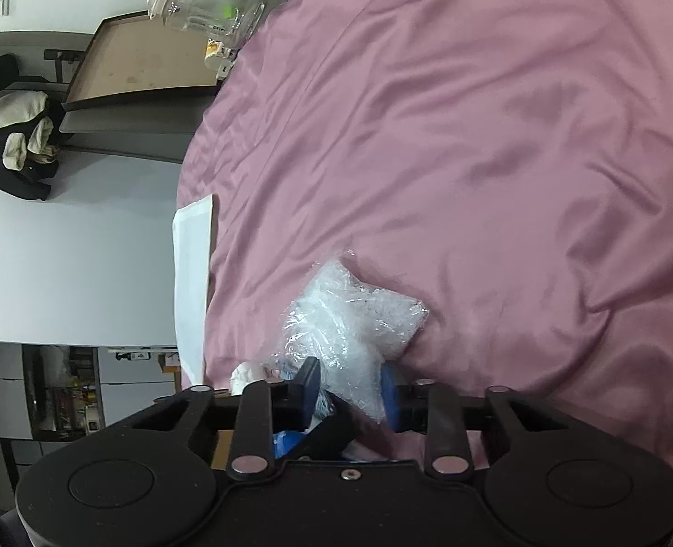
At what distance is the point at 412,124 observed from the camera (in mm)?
159

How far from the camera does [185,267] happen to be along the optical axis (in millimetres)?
541

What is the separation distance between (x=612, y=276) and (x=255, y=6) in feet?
2.15

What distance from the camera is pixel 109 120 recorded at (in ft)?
1.98

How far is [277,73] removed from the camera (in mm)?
288

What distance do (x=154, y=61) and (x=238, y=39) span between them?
30.4 cm

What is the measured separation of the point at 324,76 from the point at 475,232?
0.508 ft

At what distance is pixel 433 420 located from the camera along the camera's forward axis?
73mm

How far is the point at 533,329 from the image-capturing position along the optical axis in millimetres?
107

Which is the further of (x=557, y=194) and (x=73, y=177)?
(x=73, y=177)

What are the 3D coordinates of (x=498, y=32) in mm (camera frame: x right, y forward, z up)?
(75, 118, 115)

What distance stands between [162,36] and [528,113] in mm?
941

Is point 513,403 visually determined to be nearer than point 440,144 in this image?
Yes

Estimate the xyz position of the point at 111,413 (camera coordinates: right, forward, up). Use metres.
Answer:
(-1.702, 2.009, -1.027)

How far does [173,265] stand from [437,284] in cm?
154.8

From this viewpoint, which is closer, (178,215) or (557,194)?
(557,194)

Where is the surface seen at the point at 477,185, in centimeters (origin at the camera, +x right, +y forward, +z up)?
(5.8, 13.1, 3.7)

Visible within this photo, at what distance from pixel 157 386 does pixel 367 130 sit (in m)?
2.70

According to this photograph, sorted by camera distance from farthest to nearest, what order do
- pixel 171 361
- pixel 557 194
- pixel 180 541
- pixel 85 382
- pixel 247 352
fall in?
pixel 85 382 → pixel 171 361 → pixel 247 352 → pixel 557 194 → pixel 180 541

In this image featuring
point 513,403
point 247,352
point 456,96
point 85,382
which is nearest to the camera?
point 513,403

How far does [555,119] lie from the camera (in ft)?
0.33

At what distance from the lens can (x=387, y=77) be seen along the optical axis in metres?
0.17

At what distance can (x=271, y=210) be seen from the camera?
270 mm
